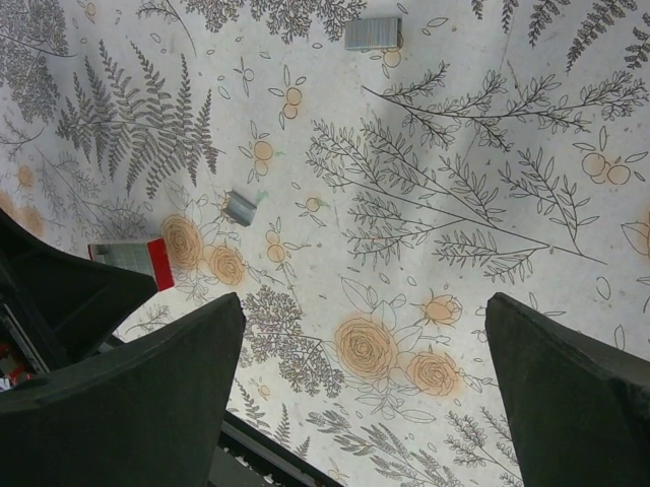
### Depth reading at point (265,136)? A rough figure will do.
253 millimetres

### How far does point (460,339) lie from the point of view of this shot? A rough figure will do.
223 millimetres

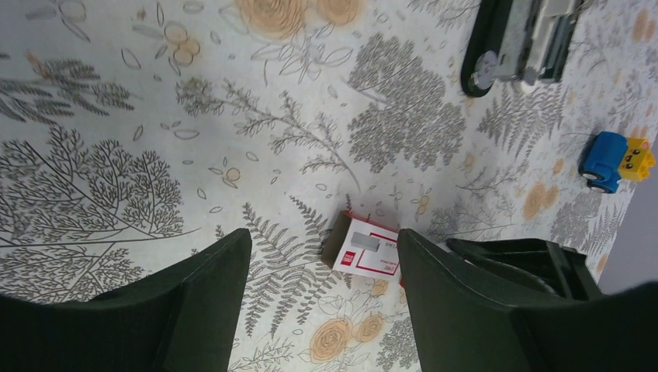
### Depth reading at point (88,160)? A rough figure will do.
144 millimetres

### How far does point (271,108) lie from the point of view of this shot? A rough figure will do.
183 millimetres

